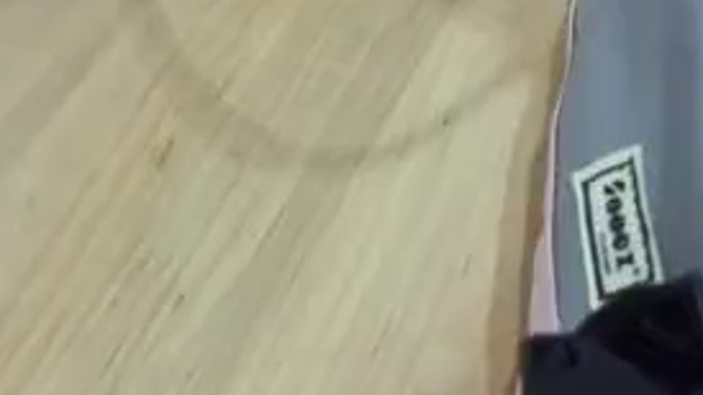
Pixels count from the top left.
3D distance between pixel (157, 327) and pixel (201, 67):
9.0 centimeters
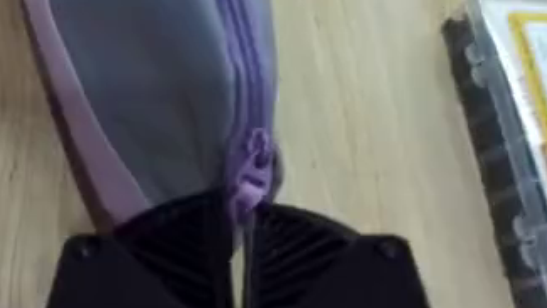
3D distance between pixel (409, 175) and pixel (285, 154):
7.3 centimeters
